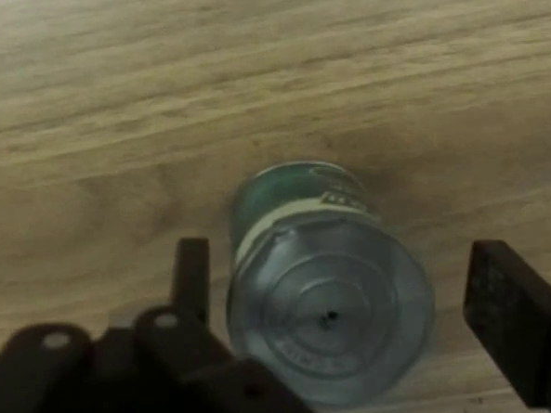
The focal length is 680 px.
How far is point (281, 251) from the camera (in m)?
0.146
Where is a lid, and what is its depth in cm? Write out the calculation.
Position in the image: (331, 295)
Opposite edges: (254, 249), (411, 362)
Span in pixels = sqrt((411 - 254)^2 + (362 - 249)^2) = 193 px
Actual span ≈ 4.4 cm
Depth = focal length * actual span / span in pixels = 680 * 4.4 / 193 = 15.5 cm
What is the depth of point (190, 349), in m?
0.113
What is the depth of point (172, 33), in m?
0.199
